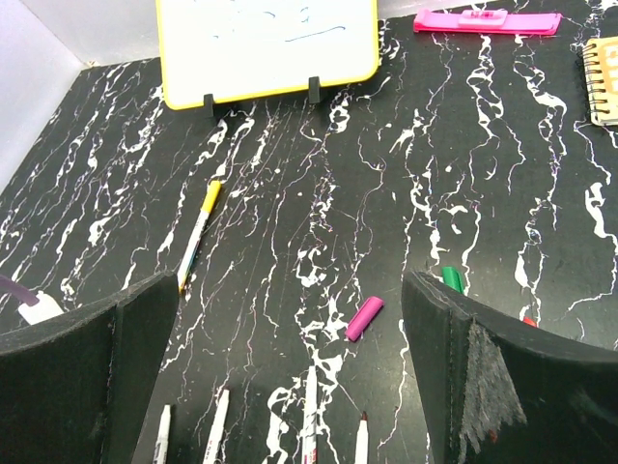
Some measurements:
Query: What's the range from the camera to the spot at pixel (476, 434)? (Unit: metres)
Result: 0.087 metres
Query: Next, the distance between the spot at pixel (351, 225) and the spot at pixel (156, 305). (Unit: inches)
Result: 10.6 inches
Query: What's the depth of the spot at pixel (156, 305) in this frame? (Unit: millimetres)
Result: 126 millimetres
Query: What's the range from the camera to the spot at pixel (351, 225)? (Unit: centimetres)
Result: 37.7 centimetres
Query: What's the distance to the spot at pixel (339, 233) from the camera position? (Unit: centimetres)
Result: 37.7 centimetres
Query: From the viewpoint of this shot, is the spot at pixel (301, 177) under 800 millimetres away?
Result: yes
